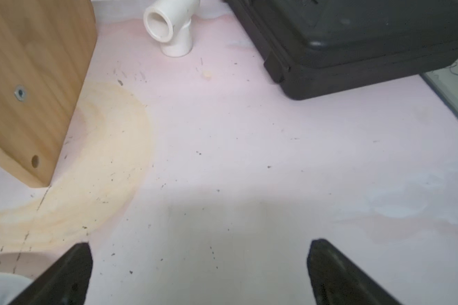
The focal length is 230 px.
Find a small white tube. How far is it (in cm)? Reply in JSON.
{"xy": [167, 17], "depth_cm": 21.4}
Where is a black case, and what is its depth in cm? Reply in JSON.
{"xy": [346, 25], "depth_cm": 18.2}
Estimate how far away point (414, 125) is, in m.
0.20
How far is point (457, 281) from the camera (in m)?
0.14
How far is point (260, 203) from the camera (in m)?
0.17
